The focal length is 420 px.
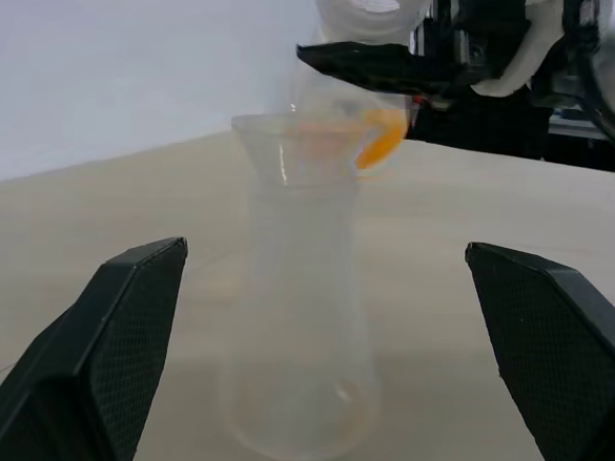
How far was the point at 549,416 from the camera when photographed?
0.230ft

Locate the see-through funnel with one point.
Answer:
(289,143)

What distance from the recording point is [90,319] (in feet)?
0.202

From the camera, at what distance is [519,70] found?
0.646 ft

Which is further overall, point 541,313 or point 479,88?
point 479,88

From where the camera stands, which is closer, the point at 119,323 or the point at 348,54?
the point at 119,323

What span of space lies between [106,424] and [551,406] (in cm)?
7.1

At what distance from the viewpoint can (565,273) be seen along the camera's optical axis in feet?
0.246

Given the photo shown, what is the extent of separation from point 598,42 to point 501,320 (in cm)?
15.0

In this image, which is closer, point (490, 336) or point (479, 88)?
point (490, 336)

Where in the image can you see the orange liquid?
(382,143)

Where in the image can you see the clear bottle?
(299, 374)

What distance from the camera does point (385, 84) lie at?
0.203 meters

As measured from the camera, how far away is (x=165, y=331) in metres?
0.086

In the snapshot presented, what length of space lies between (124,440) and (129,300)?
2.2 centimetres

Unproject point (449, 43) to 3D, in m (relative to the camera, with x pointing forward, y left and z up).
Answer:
(0.199, -0.068, 0.090)

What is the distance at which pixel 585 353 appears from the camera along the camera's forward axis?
0.063 meters

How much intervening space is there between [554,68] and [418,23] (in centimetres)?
6.5

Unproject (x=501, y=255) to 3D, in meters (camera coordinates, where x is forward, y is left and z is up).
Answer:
(0.089, -0.042, -0.005)

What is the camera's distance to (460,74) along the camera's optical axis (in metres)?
0.201
